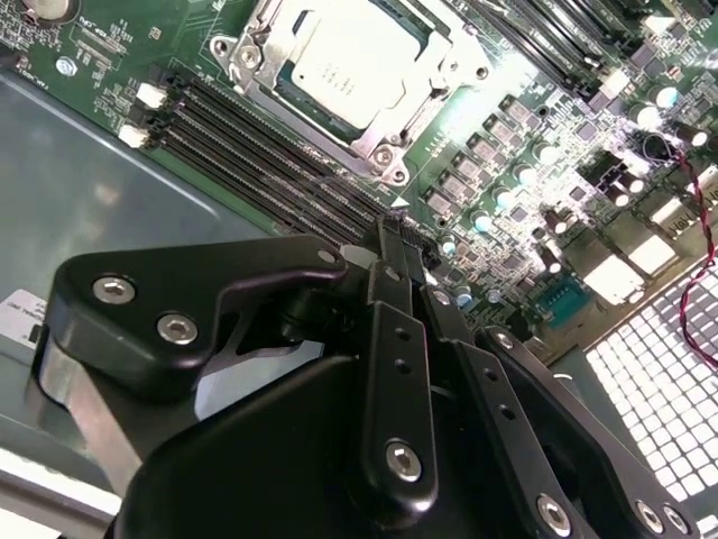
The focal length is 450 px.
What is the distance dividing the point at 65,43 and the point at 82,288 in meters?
0.172

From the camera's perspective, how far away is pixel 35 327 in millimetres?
121

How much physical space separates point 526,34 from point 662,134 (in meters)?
0.077

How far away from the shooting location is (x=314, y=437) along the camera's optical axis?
0.233 ft

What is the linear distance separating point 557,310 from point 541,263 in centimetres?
2.6

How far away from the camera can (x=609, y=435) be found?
0.097m

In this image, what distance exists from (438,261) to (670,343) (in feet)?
0.329

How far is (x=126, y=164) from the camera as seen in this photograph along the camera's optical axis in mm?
200

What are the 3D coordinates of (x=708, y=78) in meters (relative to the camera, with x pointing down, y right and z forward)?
(-0.078, 0.145, 0.182)

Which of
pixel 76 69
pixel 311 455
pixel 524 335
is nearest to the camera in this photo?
pixel 311 455

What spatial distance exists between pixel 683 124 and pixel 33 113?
0.915 feet

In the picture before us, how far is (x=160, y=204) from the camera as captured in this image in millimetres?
195

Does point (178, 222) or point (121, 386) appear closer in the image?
point (121, 386)

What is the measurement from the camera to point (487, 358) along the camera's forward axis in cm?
10.1

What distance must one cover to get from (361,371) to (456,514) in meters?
0.028

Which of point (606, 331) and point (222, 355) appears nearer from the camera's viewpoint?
point (222, 355)

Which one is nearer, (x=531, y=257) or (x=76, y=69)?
(x=76, y=69)

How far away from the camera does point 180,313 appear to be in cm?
7.5

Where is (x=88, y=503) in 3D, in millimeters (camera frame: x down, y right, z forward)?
(51, -58, 94)

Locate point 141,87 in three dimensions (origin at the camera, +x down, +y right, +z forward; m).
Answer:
(-0.072, -0.086, 0.177)

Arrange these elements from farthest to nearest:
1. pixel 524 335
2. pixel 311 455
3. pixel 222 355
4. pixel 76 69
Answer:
pixel 524 335
pixel 76 69
pixel 222 355
pixel 311 455

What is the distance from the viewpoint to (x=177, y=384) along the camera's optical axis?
7.0 cm

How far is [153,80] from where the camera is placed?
0.581ft
